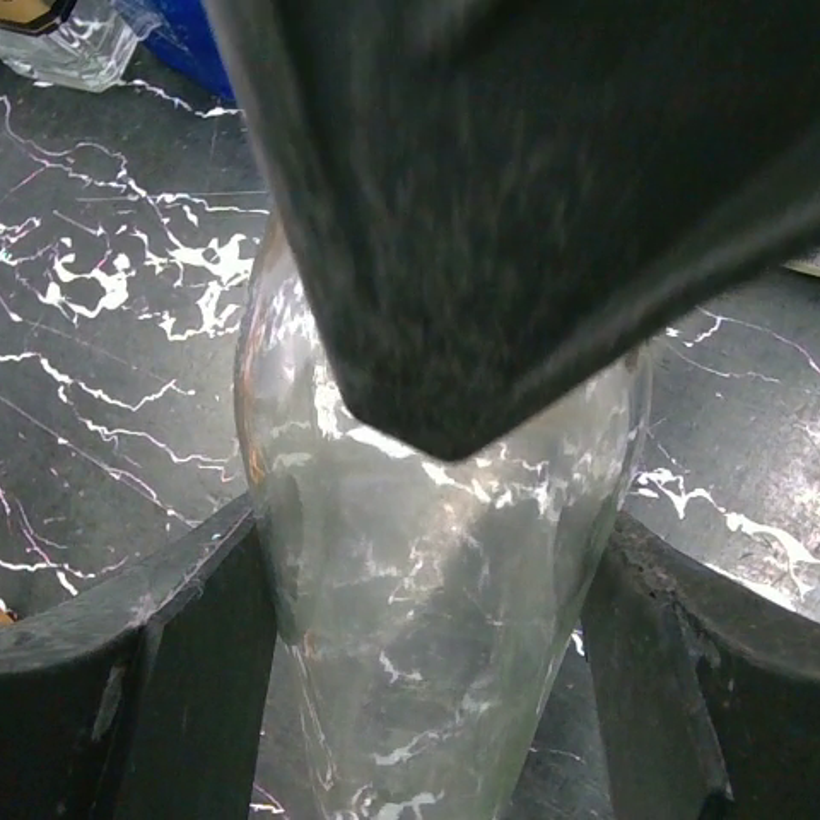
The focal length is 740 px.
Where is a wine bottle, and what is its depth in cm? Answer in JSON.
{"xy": [448, 496], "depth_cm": 9.3}
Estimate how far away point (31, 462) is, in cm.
30.1
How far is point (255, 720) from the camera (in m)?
0.12
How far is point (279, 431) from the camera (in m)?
0.10
